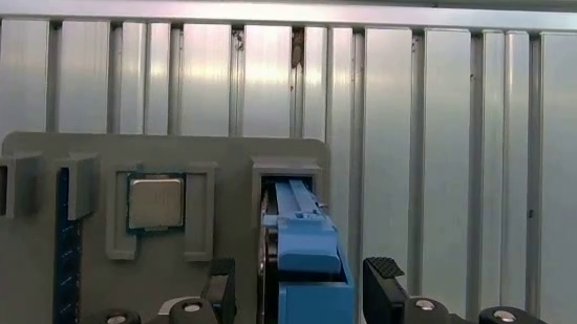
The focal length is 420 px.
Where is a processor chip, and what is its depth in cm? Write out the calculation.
Pixel: (156, 204)
Edges: (129, 203), (183, 203)
Span in pixels = 183 - 129 = 54 px
True span ≈ 3.2 cm
Depth = focal length × true span / span in pixels = 420 × 3.2 / 54 = 24.9 cm
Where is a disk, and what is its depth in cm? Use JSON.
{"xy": [308, 272], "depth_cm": 11.9}
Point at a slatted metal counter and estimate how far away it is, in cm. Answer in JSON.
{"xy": [466, 173], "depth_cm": 27.6}
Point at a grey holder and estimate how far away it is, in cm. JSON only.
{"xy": [205, 156], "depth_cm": 26.3}
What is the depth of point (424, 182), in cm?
27.5
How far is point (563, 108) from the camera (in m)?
0.278
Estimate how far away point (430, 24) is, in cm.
27.7
